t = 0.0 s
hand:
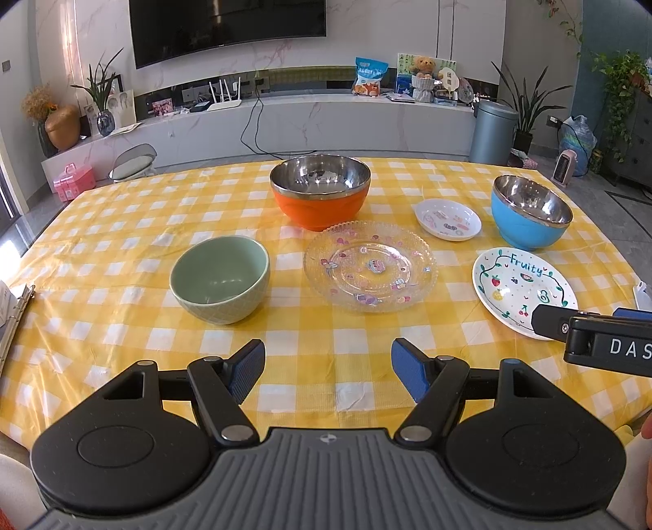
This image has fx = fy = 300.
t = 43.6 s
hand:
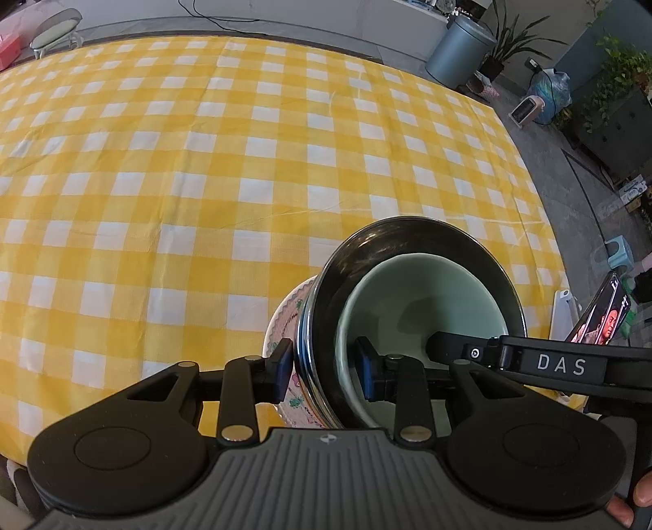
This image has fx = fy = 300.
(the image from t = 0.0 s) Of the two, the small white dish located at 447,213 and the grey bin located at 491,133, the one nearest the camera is the small white dish.
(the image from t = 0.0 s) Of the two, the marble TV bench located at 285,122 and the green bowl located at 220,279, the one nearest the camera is the green bowl.
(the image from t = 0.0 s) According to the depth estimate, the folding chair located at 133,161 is 1.239 m from the camera.
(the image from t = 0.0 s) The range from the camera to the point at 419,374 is 0.105 m.
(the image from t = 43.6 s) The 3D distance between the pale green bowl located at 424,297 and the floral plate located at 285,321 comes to 0.104 m.
